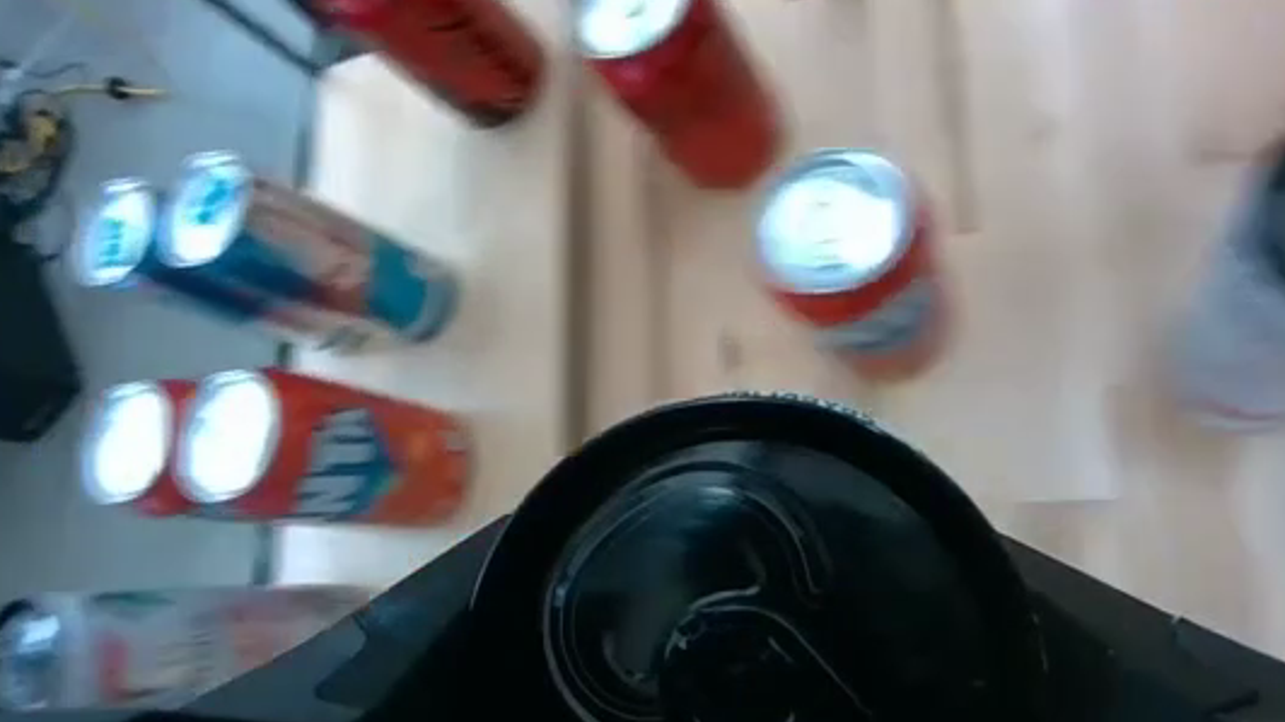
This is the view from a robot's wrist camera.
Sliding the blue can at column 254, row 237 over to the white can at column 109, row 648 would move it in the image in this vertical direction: down.
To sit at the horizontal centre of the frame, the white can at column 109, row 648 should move right.
